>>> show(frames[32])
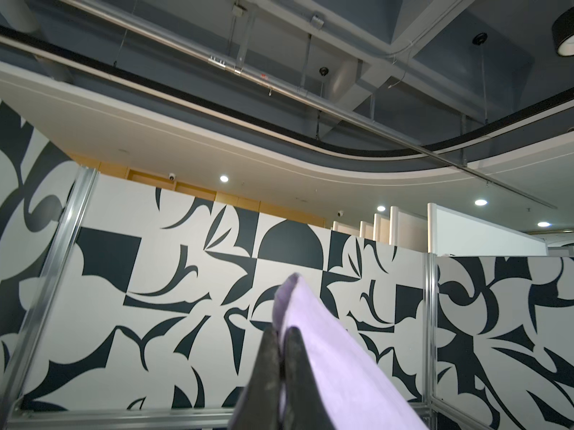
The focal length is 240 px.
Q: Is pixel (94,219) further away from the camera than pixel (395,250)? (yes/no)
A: no
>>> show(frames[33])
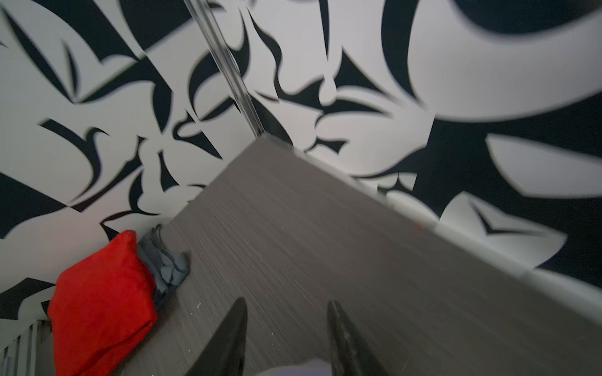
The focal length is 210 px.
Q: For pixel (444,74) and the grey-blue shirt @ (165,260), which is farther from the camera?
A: the grey-blue shirt @ (165,260)
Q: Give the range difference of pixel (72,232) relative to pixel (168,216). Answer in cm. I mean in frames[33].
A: -14.2 cm
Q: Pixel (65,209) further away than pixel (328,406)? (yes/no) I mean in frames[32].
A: yes
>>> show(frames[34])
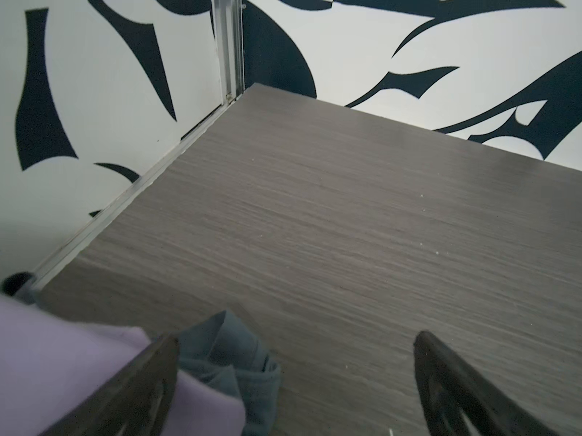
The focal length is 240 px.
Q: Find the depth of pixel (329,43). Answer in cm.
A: 37.8 cm
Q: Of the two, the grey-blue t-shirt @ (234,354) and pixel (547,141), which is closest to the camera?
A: the grey-blue t-shirt @ (234,354)
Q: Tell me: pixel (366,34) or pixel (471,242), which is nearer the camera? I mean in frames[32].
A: pixel (471,242)
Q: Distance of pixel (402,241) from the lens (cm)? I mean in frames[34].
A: 23.5 cm
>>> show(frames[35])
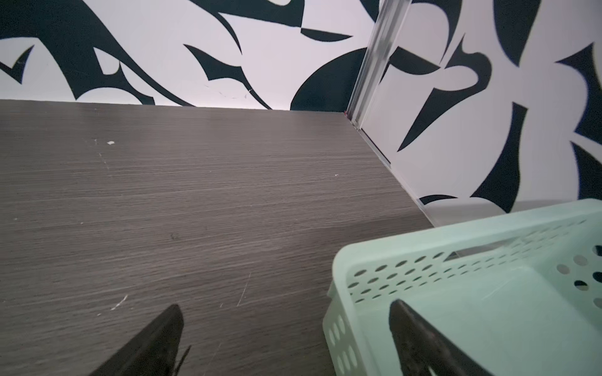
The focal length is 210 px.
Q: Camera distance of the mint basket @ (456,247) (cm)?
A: 15.2 cm
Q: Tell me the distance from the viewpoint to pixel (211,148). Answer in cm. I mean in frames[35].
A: 30.9 cm
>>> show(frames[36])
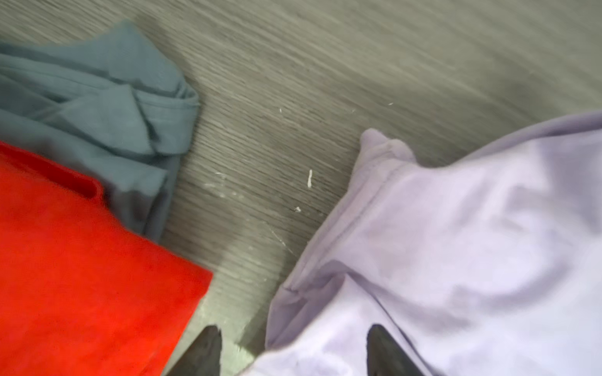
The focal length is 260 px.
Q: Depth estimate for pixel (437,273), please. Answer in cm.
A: 12.4 cm
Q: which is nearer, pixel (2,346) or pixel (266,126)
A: pixel (2,346)
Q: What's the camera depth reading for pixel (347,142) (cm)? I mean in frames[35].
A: 37.5 cm
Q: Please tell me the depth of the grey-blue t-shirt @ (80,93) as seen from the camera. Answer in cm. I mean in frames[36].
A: 12.2 cm
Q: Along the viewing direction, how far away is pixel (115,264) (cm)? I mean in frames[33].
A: 44.5 cm
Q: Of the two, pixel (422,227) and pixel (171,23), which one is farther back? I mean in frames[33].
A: pixel (171,23)
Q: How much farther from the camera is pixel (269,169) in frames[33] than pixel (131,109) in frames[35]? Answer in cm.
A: 20.3 cm
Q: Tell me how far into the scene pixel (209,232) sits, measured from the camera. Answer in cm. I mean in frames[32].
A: 70.6 cm
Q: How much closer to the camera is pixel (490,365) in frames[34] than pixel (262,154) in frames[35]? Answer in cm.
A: 14.6 cm
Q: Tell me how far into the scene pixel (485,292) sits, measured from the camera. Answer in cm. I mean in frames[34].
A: 20.9 cm
